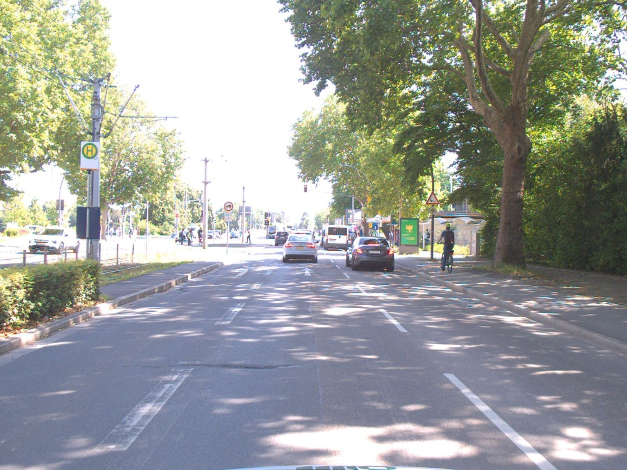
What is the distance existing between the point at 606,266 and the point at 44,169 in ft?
127

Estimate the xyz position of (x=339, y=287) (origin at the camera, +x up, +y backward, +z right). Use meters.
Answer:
(-1.45, -18.35, 0.75)

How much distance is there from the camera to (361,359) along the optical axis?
7.90m

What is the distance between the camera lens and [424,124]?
114ft

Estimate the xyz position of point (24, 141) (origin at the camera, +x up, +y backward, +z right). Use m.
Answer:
(5.81, -41.09, -18.79)

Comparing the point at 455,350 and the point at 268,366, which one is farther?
the point at 455,350

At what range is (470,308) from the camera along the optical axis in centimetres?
1397

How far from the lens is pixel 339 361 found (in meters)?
7.73

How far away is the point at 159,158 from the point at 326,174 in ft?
81.2

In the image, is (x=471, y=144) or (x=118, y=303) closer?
(x=118, y=303)

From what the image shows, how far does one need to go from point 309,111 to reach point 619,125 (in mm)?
47388

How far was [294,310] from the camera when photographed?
41.5 feet

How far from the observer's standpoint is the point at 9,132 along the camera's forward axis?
3897cm

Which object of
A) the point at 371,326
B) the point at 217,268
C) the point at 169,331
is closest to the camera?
the point at 169,331

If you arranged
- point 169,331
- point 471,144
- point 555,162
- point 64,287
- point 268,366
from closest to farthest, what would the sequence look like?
point 268,366 → point 169,331 → point 64,287 → point 555,162 → point 471,144

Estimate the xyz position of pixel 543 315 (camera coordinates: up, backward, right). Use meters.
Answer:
(-1.50, -12.38, 4.50)

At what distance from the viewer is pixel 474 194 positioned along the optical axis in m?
35.6

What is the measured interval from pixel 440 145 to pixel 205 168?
23.1 metres

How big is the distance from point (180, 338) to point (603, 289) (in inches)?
505

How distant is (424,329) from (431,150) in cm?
2592

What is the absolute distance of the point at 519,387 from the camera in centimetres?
674

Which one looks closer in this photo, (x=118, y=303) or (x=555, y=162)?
(x=118, y=303)

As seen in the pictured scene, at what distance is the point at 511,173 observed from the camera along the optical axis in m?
22.8
